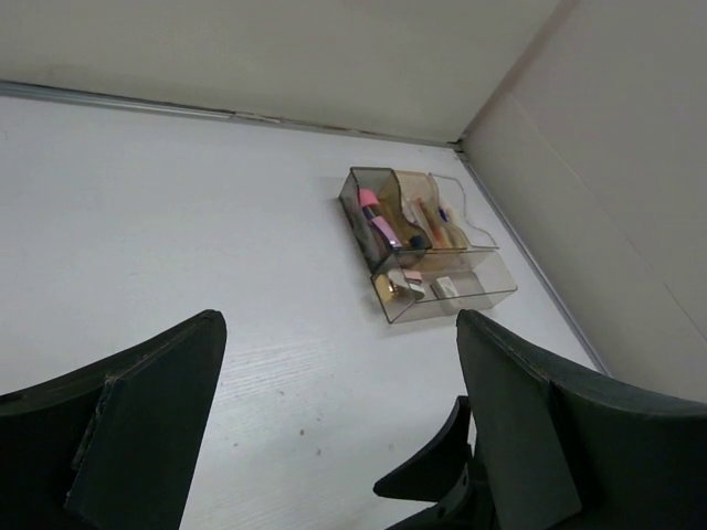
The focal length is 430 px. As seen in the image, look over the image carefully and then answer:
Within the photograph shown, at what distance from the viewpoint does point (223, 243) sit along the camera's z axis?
54.5 centimetres

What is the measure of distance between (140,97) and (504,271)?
615 millimetres

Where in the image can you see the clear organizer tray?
(425, 248)

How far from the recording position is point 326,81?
734mm

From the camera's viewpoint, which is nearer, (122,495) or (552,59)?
(122,495)

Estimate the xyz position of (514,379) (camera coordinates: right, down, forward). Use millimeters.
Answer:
(35, 24, 96)

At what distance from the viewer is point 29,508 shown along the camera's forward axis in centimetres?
6.6

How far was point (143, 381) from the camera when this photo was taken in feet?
0.309

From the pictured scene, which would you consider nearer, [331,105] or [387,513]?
[387,513]

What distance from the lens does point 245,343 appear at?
48.2cm

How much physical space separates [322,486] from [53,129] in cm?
52.5

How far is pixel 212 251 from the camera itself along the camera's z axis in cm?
53.1

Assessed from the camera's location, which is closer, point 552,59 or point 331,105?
point 331,105

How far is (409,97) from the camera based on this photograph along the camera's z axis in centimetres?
84.5

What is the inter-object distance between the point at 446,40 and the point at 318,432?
0.685 meters

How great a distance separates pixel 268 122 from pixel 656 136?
647mm

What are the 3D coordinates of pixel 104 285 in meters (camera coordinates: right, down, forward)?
(-0.262, 0.015, 0.446)

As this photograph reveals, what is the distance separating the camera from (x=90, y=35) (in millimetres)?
532
